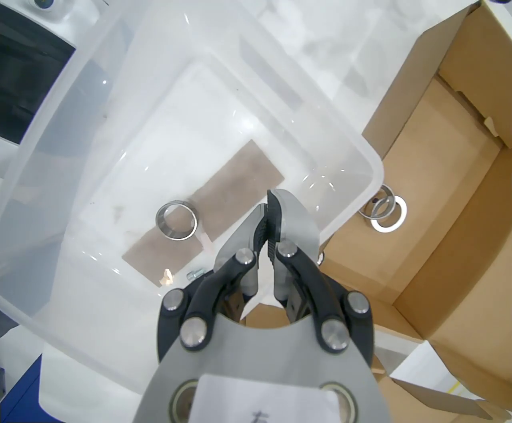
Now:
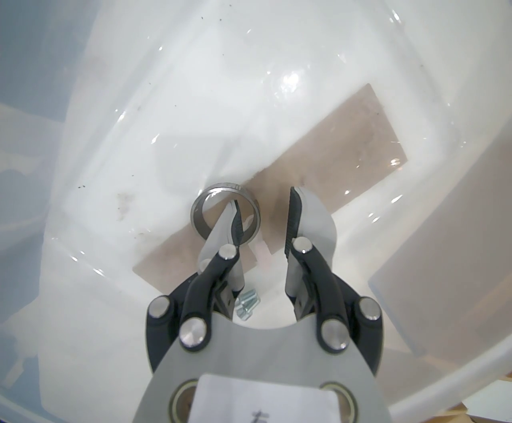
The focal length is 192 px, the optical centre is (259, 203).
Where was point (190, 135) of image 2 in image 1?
[156, 171]
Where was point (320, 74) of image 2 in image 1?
[224, 136]
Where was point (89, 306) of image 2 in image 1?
[89, 289]
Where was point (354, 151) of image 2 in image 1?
[251, 176]
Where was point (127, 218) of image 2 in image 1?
[120, 221]
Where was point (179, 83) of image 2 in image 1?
[149, 144]
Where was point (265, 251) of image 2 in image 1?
[207, 240]
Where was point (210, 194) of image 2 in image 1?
[168, 206]
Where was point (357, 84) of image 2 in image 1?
[245, 140]
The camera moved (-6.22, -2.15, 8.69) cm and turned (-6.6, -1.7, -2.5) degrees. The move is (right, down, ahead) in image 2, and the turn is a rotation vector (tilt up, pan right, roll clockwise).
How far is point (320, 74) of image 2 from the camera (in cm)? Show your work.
Match in image 1: (224, 136)
Lens distortion: small
With the camera's turn undone = (224, 136) rotated by (6.6, 1.7, 2.5) degrees = (232, 109)
Parallax in x = 232 − 320 = -88 px
Pixels from centre = 232 − 259 = -27 px
Depth = (focal length × move right − pixels from centre × move ahead) ÷ parallax = (192 × (-6.22) − (-27) × 8.69) ÷ (-88) = (-1194.24 − (-234.63)) ÷ (-88) = -959.61 ÷ (-88) = 10.9 cm
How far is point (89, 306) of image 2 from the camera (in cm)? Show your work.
Match in image 1: (89, 289)
Lens distortion: too large to triangulate
Estimated depth ≈ 16.8 cm
